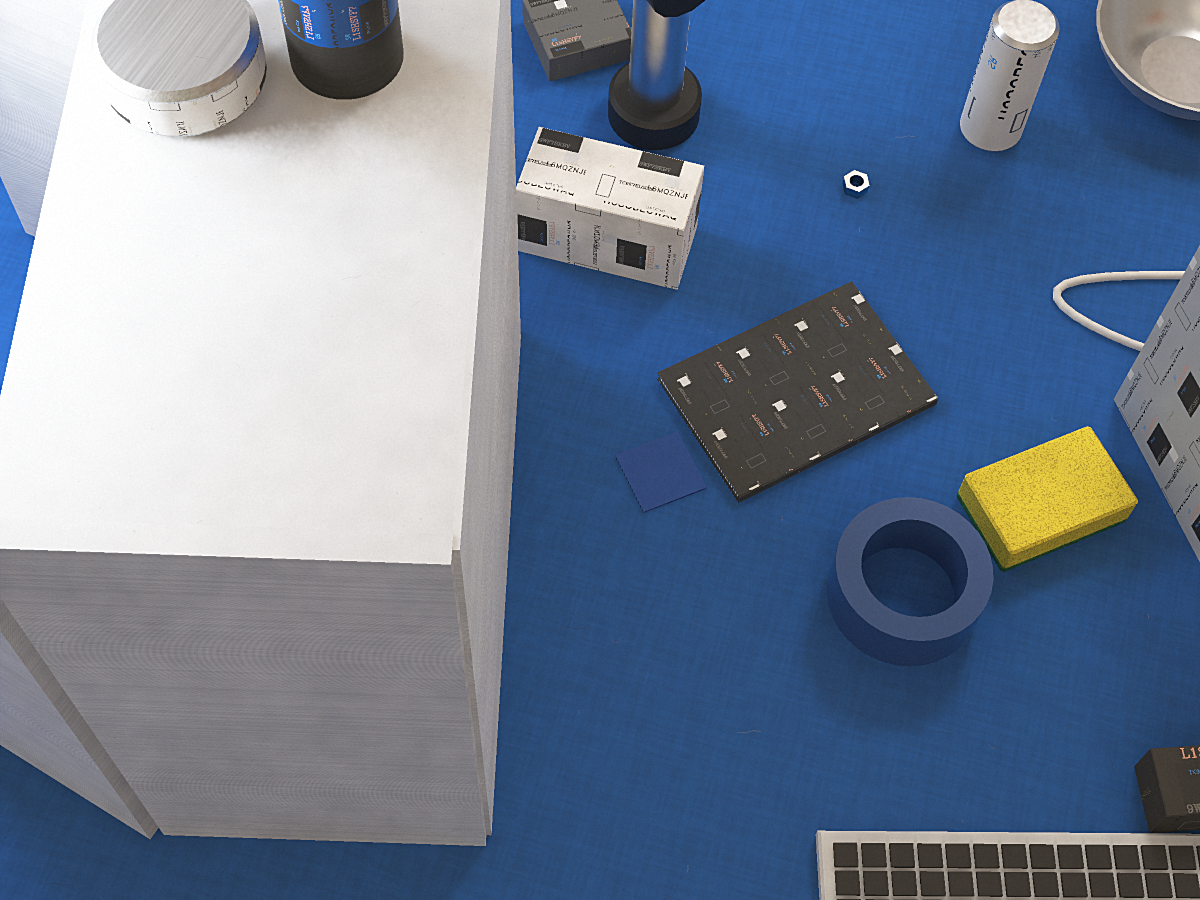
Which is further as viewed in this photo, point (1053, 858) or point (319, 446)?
point (1053, 858)

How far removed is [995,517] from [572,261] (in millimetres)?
394

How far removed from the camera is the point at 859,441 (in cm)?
135.0

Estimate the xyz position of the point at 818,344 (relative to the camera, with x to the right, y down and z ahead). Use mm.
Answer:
(172, -83, 1383)

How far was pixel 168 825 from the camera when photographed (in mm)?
1175

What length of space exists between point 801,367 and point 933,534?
0.585 feet

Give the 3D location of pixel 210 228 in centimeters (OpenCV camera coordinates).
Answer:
(-19.4, -11.1, 87.9)

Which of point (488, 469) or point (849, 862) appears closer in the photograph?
point (488, 469)

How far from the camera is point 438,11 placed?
0.950 m

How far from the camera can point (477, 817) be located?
3.736ft

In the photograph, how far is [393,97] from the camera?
0.921m

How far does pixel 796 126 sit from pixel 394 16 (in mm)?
663

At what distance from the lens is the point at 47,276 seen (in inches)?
33.99

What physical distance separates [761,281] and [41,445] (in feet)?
2.396

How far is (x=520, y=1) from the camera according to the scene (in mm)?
1557

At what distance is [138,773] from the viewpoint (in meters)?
1.078

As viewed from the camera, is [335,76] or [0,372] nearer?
[335,76]
